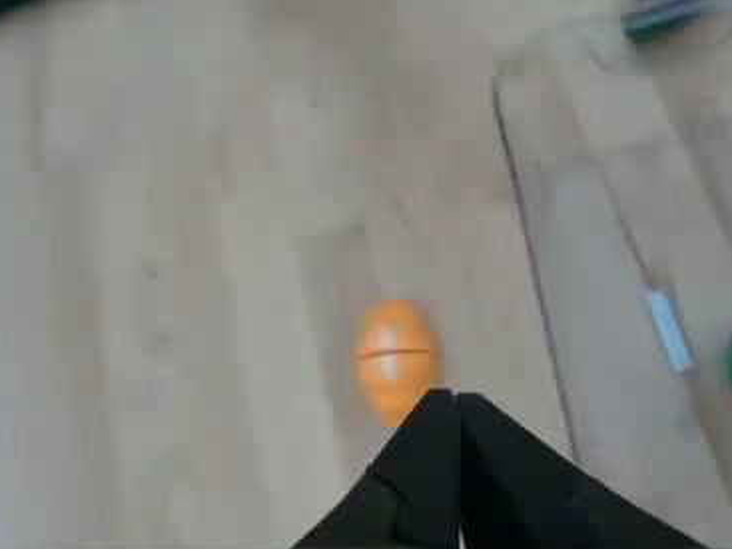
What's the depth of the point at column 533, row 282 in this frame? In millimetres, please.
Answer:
roughly 355 mm
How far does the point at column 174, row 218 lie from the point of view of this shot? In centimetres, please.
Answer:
roughly 44.0 cm
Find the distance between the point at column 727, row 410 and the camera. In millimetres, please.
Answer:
roughly 306 mm
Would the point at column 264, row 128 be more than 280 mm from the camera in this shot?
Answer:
yes
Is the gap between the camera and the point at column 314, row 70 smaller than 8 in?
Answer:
no
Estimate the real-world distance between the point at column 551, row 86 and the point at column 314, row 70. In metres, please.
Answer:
roughly 0.157 m
